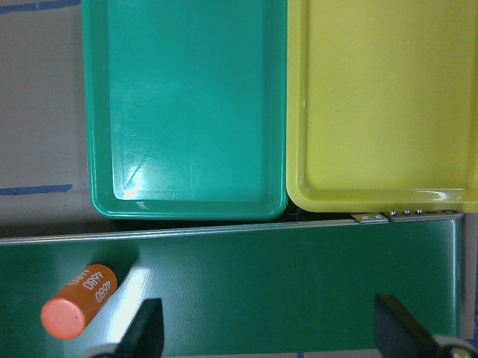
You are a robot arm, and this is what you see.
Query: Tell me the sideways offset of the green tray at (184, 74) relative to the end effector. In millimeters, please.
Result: left 84 millimeters
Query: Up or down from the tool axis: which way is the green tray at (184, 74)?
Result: up
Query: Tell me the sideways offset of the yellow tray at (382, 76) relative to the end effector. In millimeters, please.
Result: right 163 millimeters
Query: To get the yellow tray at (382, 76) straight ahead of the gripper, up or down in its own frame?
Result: up
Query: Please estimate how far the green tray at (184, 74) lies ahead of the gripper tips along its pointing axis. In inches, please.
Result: 11.9 inches
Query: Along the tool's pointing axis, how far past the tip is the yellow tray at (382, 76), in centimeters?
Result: 28.9 centimeters
